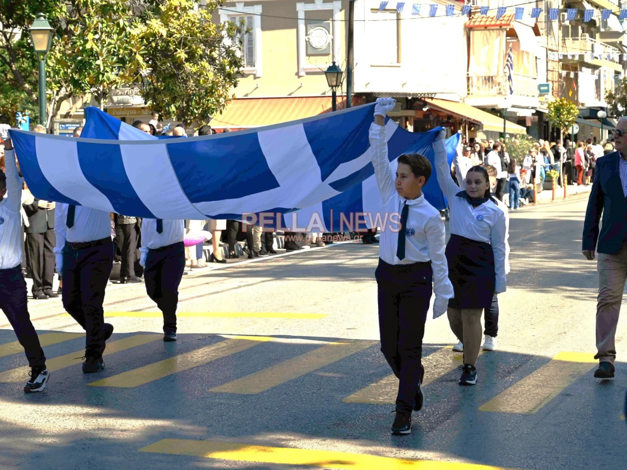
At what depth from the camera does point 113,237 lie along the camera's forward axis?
46.0ft

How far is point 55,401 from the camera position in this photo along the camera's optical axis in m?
7.22

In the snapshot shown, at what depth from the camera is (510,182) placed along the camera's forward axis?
28.1 metres

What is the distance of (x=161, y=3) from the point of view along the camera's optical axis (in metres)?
26.2

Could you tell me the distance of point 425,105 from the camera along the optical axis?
3807cm

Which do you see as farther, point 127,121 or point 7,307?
point 127,121

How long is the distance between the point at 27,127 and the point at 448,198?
10.9 m

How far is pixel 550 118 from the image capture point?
44996 millimetres

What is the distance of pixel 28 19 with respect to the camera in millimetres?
22142

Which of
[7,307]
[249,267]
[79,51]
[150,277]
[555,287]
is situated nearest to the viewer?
[7,307]

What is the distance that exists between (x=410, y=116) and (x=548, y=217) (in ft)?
47.1

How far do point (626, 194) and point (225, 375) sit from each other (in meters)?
3.56

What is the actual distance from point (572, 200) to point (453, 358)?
24312mm

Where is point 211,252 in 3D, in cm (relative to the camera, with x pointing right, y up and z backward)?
(-180, -31, -1683)

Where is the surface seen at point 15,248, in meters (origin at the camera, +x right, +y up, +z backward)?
(-2.28, -0.10, -7.35)

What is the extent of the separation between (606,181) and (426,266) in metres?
2.17

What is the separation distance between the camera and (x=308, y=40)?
36.5 meters

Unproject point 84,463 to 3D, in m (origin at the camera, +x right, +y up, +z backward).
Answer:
(-1.34, -1.34, -5.62)

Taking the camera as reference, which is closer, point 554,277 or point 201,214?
point 201,214

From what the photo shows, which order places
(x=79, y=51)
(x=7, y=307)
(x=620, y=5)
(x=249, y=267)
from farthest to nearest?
1. (x=620, y=5)
2. (x=79, y=51)
3. (x=249, y=267)
4. (x=7, y=307)

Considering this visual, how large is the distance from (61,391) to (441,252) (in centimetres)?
330

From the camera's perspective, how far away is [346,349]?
8929 mm

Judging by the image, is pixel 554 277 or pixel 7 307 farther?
pixel 554 277
